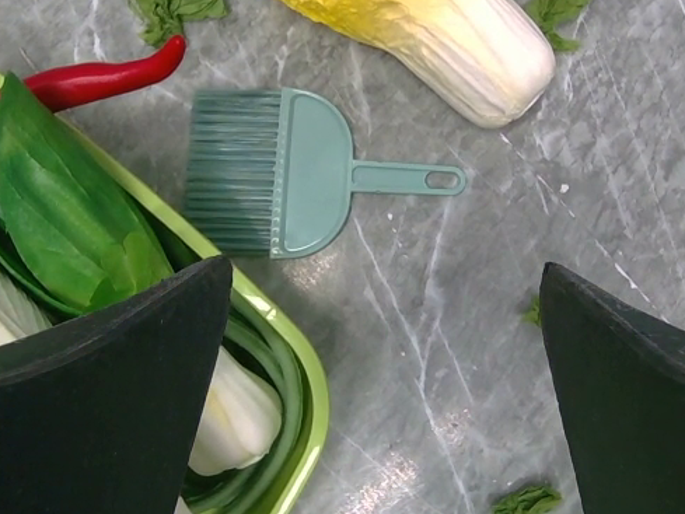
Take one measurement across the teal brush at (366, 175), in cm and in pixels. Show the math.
Actual span ≈ 19.6 cm
Endpoints: (186, 170), (465, 179)
Span in pixels = √((465 - 186)² + (179 - 170)²) = 279 px
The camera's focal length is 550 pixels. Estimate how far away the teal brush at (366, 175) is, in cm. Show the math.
Distance from the camera = focal length · actual span / span in pixels = 550 · 19.6 / 279 = 38.6 cm
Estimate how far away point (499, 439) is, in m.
0.374
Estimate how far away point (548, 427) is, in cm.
37.7
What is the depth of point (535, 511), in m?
0.362
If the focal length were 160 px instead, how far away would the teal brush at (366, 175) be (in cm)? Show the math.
Distance from the camera = focal length · actual span / span in pixels = 160 · 19.6 / 279 = 11.2 cm
